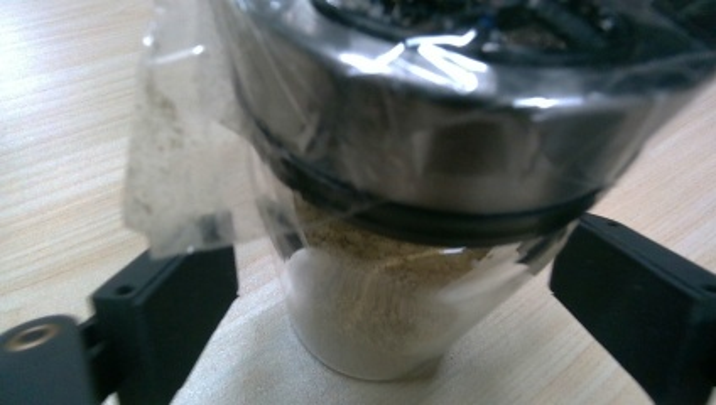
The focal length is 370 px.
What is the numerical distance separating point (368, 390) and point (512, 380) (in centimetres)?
4.8

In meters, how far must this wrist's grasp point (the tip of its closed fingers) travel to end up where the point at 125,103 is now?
0.143

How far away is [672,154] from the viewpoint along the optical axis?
0.569ft

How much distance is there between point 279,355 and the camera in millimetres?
106

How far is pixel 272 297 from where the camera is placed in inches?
4.35

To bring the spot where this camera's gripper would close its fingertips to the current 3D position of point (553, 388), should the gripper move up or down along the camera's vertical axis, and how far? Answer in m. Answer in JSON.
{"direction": "down", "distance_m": 0.050}

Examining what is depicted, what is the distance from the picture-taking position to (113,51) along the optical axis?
194mm

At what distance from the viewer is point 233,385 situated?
10.5 centimetres

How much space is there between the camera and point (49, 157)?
149mm

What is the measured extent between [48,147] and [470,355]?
0.184 m

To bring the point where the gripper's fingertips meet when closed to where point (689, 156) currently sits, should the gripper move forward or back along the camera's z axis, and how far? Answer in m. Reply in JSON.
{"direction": "forward", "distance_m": 0.060}

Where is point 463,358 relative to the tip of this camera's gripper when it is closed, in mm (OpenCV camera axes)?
(24, 42, 1)

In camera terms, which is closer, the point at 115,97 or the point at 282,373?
the point at 282,373

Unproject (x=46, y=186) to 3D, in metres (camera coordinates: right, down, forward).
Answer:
(-0.121, -0.006, 0.141)

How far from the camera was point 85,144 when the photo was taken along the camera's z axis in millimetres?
155

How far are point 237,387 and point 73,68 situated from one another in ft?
0.588

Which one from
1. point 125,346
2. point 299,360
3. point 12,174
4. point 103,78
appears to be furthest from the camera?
point 103,78

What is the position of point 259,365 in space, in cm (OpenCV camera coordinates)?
(-3.0, 4.9, 10.9)

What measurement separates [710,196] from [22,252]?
271 millimetres

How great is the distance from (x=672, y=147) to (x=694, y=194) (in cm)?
2.9

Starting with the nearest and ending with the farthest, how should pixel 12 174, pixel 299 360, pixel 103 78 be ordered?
pixel 299 360
pixel 12 174
pixel 103 78

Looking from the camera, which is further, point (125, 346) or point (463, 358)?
point (463, 358)

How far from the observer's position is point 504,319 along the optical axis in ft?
0.404

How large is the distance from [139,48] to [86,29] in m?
0.036

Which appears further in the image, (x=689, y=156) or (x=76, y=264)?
(x=689, y=156)

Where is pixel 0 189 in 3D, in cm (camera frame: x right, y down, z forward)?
(-13.5, -0.5, 13.8)

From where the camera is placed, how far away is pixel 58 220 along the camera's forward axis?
0.133m
